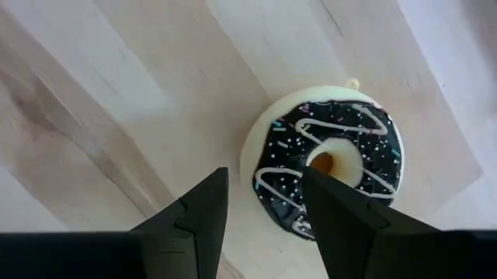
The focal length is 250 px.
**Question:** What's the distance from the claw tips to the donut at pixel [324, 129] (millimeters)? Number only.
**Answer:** 34

